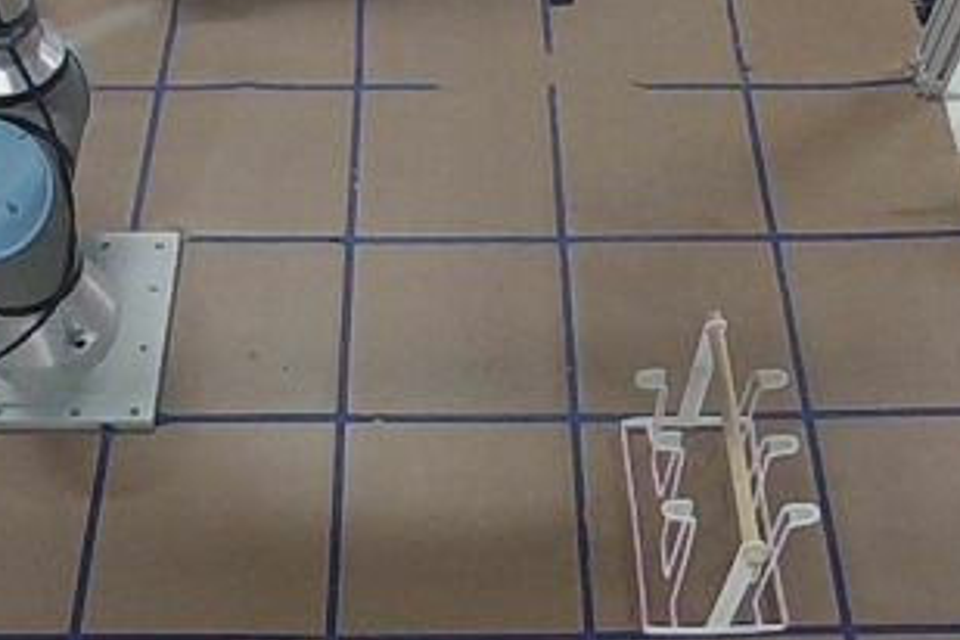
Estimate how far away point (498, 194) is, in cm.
133.1
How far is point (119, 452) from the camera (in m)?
1.164
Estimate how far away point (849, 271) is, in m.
1.272
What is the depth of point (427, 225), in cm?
130.5
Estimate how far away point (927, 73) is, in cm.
137.8
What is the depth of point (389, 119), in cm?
139.6
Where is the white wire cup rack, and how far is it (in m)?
(709, 532), 1.110 m
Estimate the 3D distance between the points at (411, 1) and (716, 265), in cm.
56.9
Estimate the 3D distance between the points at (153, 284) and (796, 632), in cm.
76.5
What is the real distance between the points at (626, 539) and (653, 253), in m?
0.367
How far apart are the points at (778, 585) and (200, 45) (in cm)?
98.5
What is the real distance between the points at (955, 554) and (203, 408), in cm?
76.3
